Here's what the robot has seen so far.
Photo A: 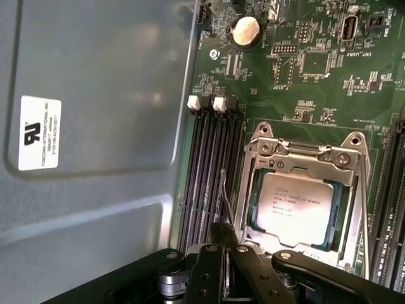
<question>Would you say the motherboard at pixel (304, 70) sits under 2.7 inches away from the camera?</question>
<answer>nope</answer>
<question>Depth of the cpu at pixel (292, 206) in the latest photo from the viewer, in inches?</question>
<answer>6.1</answer>
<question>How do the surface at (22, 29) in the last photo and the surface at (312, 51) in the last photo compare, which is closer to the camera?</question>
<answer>surface at (22, 29) in the last photo</answer>
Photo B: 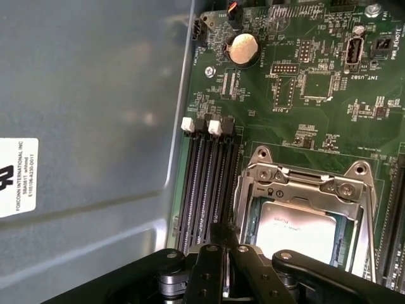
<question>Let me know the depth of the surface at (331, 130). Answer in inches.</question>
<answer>5.7</answer>
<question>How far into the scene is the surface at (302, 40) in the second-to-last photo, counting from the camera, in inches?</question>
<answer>6.3</answer>
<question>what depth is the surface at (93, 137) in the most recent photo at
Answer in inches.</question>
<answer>4.8</answer>
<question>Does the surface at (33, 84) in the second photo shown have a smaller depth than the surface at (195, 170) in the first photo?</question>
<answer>yep</answer>
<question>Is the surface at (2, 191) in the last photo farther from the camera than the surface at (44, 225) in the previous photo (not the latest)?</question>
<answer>nope</answer>
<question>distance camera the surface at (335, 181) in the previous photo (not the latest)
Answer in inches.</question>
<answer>5.8</answer>
